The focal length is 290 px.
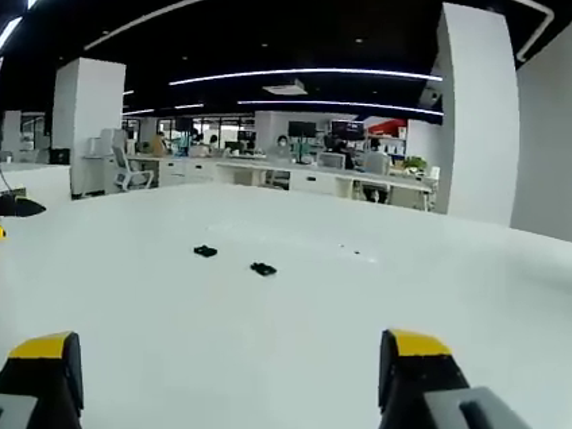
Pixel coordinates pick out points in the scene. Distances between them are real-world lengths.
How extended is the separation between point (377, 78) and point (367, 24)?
1.911 metres

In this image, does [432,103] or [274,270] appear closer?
[274,270]

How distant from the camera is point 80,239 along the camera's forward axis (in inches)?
14.05

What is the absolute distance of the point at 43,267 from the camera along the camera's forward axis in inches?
9.72

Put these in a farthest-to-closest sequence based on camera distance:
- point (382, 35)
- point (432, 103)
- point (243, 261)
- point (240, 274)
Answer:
point (432, 103) → point (382, 35) → point (243, 261) → point (240, 274)

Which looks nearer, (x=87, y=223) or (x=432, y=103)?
(x=87, y=223)

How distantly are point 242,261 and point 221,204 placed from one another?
0.366 m

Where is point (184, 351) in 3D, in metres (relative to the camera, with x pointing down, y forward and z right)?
(0.101, 0.180, -0.070)

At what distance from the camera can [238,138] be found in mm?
4922

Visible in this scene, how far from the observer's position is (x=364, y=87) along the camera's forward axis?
4.985 m

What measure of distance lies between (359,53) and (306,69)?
3.527 feet

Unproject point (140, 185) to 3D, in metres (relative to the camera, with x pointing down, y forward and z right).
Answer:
(-0.351, 3.037, -1.701)

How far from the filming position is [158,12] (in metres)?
2.603

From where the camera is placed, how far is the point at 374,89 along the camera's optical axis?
16.381 feet

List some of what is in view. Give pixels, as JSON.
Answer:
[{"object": "white pillar", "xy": [474, 115]}]

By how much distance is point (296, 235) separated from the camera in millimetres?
494

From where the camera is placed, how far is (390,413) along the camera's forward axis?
70mm

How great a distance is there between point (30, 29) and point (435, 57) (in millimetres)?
5808
